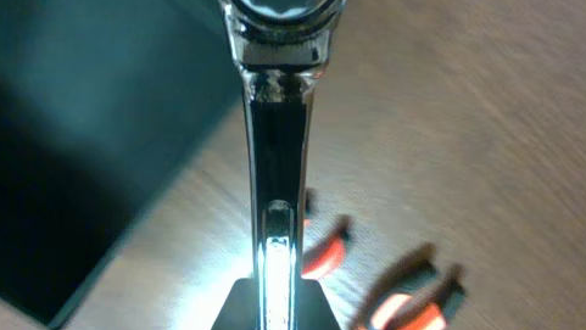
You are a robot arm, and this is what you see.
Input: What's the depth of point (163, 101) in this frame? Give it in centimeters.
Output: 24.8 centimeters.
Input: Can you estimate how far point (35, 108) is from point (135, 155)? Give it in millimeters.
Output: 69 millimeters.
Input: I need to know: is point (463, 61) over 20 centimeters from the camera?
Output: Yep.
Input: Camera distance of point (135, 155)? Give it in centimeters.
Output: 25.9 centimeters.
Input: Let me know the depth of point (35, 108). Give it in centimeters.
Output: 24.6 centimeters.
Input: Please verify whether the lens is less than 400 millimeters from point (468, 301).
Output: Yep.
